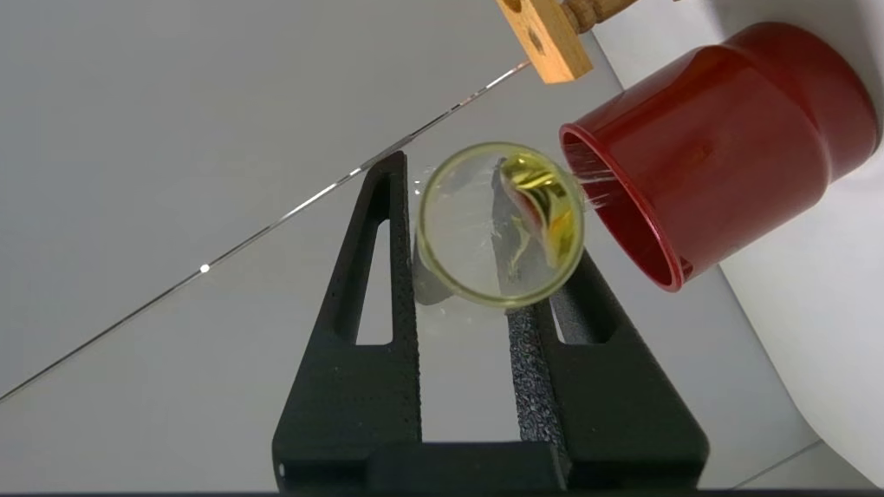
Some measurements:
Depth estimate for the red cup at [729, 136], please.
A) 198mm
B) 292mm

A) 198mm

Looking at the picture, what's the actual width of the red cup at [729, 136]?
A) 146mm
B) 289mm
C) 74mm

C) 74mm

